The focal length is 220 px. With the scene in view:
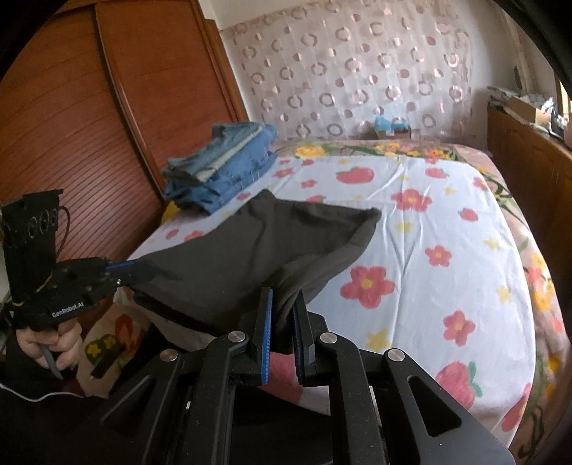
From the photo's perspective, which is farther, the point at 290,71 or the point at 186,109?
the point at 290,71

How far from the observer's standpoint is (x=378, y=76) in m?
1.407

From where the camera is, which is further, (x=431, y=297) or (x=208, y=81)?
(x=208, y=81)

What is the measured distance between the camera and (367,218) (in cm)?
26.5

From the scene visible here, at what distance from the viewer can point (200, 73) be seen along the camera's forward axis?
37.61 inches

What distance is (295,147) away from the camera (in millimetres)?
1456

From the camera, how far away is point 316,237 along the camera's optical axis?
0.886 ft

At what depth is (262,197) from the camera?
1.292ft

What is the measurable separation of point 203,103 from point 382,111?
5.041 ft

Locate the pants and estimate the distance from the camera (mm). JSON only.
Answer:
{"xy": [250, 250], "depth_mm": 272}

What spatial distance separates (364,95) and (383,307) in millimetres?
2049

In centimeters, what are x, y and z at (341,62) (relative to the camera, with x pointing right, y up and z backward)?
(54.3, 154.9, -144.1)

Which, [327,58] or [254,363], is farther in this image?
[327,58]

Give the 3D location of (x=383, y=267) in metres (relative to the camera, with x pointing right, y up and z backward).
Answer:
(0.115, -0.034, -0.226)

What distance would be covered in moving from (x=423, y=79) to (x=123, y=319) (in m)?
2.480

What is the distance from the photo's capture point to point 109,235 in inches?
28.12

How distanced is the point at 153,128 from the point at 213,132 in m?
0.534

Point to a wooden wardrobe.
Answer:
(72, 125)

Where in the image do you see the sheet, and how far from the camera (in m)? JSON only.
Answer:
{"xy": [447, 215], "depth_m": 0.250}

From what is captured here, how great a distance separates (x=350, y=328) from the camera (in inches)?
7.23
